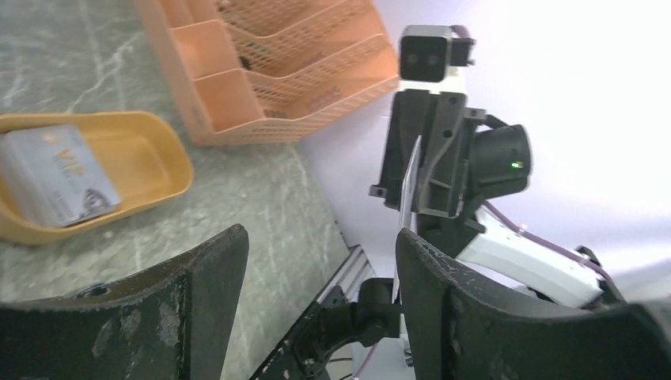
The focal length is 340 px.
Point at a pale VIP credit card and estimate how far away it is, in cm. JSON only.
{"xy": [63, 181], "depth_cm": 29.3}
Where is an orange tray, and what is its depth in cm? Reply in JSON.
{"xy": [136, 146], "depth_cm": 39.7}
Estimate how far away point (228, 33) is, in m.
0.505
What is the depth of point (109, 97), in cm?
39.7
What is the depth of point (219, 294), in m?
0.112
